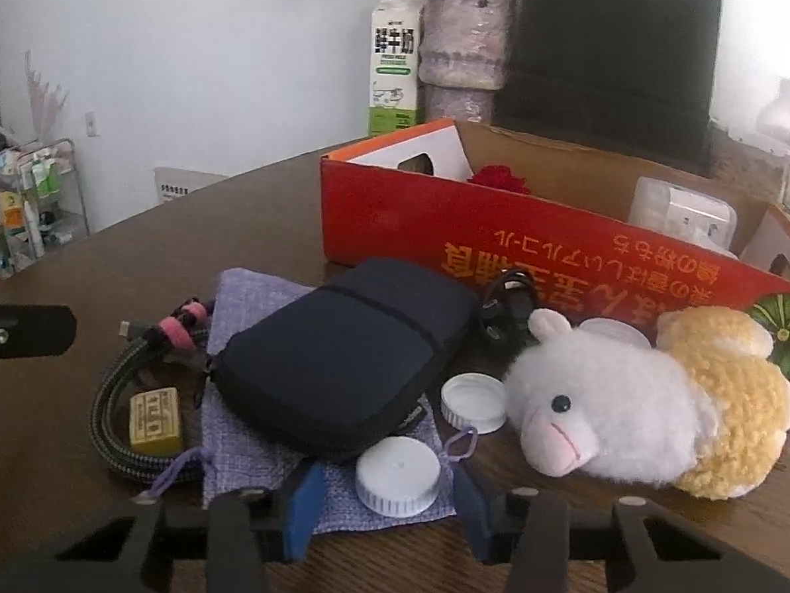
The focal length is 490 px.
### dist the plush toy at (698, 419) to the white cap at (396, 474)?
Around 11 cm

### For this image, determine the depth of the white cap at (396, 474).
Around 16 cm

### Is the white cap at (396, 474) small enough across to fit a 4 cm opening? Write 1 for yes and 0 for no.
1

